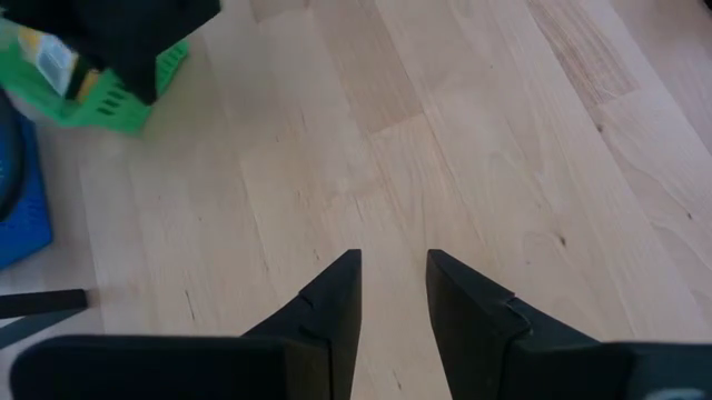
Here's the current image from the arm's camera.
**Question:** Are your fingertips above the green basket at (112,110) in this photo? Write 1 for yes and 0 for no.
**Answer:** 0.

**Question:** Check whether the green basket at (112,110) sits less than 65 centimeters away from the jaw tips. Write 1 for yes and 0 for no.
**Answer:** 1

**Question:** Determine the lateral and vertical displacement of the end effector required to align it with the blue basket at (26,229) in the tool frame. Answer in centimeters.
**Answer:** Go 26.6 centimeters left and 5.6 centimeters down.

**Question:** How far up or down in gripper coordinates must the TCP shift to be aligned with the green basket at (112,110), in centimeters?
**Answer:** It's 2.9 centimeters up.

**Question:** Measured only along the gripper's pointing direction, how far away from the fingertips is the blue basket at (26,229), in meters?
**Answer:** 0.152 meters ahead.

